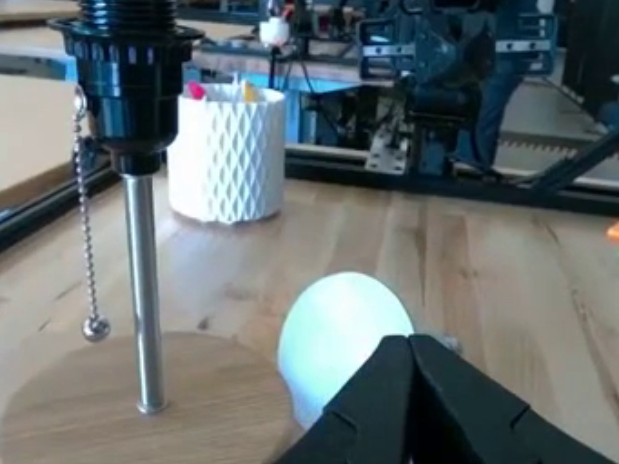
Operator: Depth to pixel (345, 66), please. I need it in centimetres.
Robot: Roughly 227.1 cm.
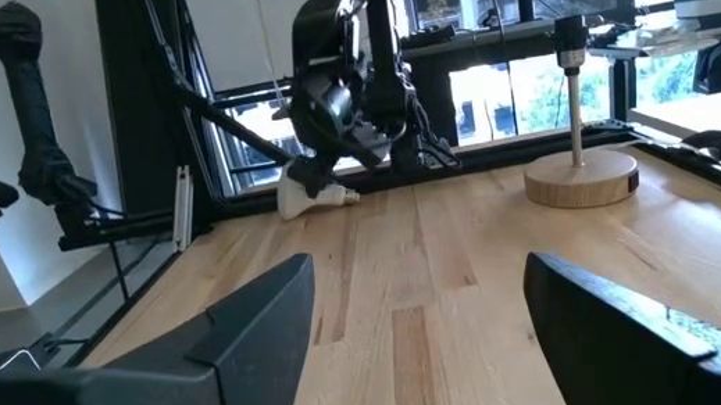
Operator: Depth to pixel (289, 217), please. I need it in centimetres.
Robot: Roughly 72.3 cm.
